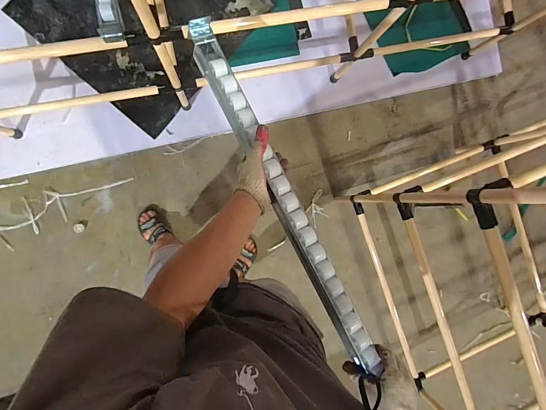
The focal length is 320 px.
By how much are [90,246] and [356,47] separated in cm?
132.7

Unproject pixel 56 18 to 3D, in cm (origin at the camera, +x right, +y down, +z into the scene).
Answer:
(-86.1, -74.3, 128.5)

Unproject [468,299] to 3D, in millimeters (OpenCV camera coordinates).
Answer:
(954, 461, 1575)

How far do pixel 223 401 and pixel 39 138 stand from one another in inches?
57.55

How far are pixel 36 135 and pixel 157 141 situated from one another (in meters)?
0.47

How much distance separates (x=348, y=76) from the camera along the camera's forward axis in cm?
144.5

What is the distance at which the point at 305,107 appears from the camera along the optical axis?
1428mm

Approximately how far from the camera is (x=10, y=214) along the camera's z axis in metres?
1.32

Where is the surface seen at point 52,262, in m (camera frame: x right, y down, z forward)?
(-0.932, 0.242, 1.361)

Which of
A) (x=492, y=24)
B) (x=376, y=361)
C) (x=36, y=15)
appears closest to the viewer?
(x=376, y=361)

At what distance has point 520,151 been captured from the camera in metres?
1.03

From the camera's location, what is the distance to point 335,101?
1.46m

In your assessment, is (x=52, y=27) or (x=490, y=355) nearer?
(x=52, y=27)

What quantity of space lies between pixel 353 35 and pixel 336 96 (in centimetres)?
29.1

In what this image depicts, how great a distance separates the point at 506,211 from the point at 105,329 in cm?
174.4

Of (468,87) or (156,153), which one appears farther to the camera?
(468,87)

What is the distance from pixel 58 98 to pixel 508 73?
207.5 centimetres

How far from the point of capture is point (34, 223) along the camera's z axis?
4.401 ft

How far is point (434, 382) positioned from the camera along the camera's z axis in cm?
139.2

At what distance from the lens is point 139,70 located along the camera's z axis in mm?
1333

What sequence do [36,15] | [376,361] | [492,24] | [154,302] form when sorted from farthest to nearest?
[492,24] > [36,15] > [376,361] > [154,302]

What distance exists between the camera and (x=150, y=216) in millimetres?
1364

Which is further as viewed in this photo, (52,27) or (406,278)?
(406,278)
